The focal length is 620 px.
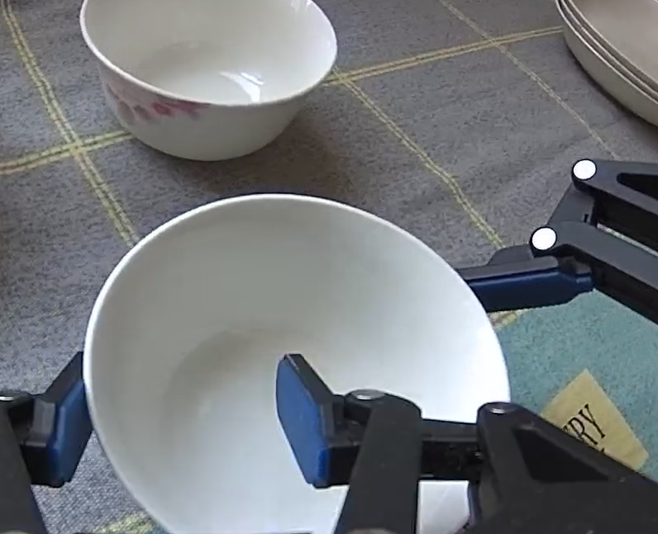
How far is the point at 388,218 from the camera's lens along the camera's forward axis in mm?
279

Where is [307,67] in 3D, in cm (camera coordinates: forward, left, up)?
(26.4, 0.7, 8.8)

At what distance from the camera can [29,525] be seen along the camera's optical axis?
0.198 ft

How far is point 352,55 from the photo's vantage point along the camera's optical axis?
35.2cm

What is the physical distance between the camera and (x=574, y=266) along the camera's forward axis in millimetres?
168

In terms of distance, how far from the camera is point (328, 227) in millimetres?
176

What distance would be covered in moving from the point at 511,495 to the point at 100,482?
14.3 cm

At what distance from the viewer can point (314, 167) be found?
285 millimetres

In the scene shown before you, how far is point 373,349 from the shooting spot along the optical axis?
18.2cm

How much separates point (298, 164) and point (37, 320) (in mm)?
139

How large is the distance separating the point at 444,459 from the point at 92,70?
0.865ft

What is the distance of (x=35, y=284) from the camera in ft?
0.679

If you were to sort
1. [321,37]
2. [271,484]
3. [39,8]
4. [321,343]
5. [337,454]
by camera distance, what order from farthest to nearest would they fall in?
[39,8] > [321,37] > [321,343] > [271,484] > [337,454]

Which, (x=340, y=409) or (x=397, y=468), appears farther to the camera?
(x=340, y=409)

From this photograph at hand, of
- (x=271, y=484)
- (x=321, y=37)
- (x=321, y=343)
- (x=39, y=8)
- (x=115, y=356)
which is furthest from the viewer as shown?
(x=39, y=8)

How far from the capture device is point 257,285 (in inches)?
6.95

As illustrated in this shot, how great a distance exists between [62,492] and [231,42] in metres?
0.222

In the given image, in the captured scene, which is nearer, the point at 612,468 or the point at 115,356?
the point at 612,468

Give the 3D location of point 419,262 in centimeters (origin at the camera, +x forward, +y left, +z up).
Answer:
(17.5, -2.6, 0.1)

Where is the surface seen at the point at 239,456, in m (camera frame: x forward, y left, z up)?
(0.164, 0.023, -0.053)

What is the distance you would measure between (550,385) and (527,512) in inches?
7.82

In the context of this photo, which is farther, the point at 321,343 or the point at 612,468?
the point at 321,343

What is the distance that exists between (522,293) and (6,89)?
245 mm
